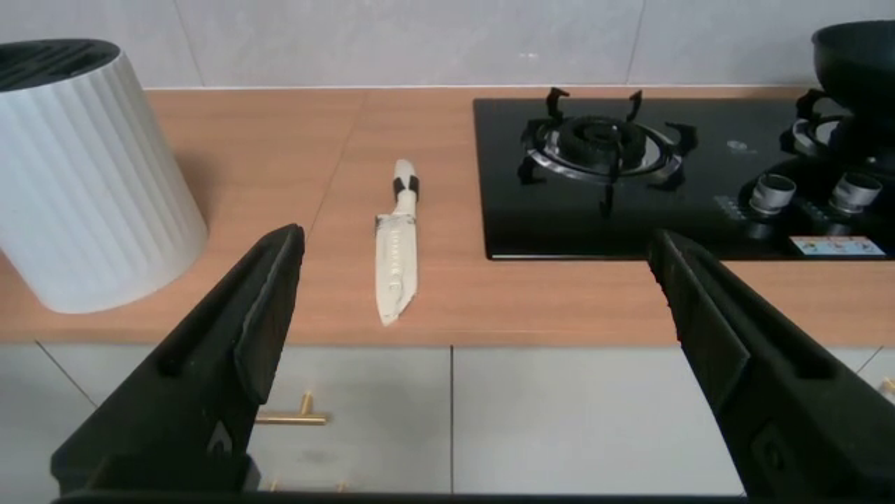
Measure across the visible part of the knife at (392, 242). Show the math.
Physical size ≈ 3.8 cm
Opposite edges: (377, 242), (416, 243)
Size in the image = √((416 − 377)² + (243 − 242)²) = 39 px
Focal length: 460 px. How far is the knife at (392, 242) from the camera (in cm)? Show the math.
Depth = focal length × physical size / size in the image = 460 × 3.8 / 39 = 44.8 cm
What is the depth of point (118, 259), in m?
0.400
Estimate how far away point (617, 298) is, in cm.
40.4
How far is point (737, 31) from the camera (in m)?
0.772
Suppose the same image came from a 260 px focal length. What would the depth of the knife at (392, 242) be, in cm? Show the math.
Depth = focal length × physical size / size in the image = 260 × 3.8 / 39 = 25.3 cm
